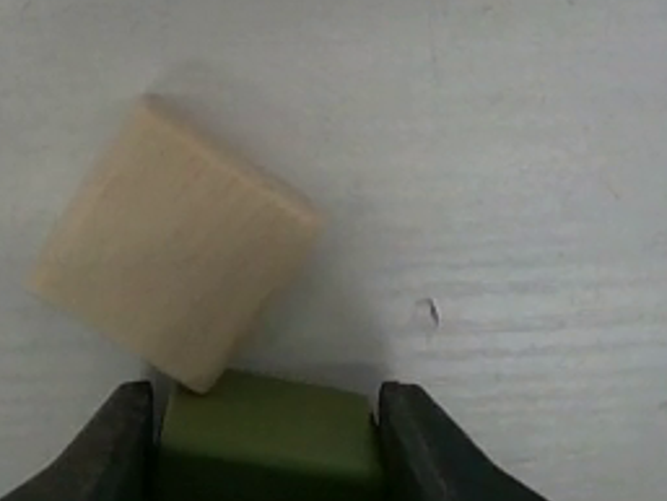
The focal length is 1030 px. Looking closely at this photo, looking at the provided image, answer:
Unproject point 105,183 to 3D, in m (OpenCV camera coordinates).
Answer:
(-0.030, -0.009, 0.134)

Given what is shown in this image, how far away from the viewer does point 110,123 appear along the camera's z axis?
0.469 ft

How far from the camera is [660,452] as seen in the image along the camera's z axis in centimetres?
16.3

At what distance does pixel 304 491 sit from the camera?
0.431 ft

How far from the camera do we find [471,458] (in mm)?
112

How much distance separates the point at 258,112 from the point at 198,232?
0.020 meters

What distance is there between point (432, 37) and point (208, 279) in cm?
4.6

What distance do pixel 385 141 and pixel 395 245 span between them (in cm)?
1.5

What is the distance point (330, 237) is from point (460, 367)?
0.094ft

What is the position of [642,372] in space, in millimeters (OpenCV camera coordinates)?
(47, 19, 159)

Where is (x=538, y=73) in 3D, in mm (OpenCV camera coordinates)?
(29, -25, 146)

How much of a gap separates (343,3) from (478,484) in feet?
0.231

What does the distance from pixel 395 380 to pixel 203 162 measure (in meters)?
0.044

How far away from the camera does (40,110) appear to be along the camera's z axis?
0.142 m

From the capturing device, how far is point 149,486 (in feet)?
0.416

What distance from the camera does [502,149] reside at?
0.488ft

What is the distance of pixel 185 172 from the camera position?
134 mm

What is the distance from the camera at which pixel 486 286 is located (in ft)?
0.504
